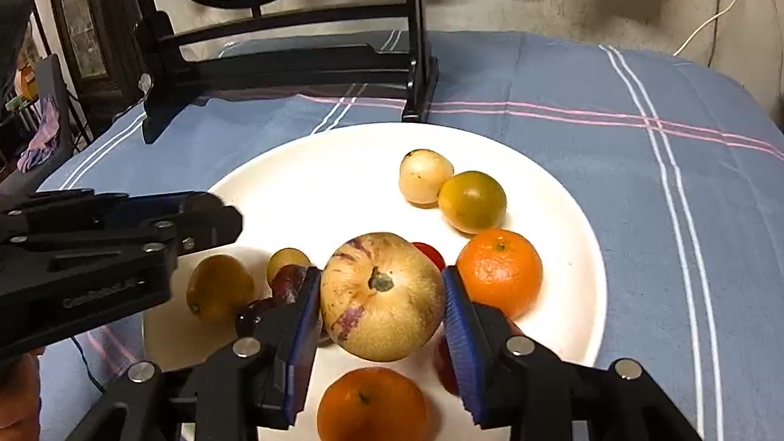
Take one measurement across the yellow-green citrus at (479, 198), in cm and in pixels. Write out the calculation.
Real size ~ 3.9 cm
Endpoints: (442, 213), (503, 189)
Size in pixels = sqrt((503 - 442)**2 + (213 - 189)**2) = 66 px
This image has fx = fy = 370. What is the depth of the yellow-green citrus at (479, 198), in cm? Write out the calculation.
Distance = focal length * real size / size in pixels = 370 * 3.9 / 66 = 21.9 cm
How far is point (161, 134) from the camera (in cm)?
40.7
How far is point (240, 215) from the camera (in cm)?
16.9
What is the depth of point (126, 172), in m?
0.345
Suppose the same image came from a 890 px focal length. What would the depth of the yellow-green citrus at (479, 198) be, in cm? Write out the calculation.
Distance = focal length * real size / size in pixels = 890 * 3.9 / 66 = 52.6 cm
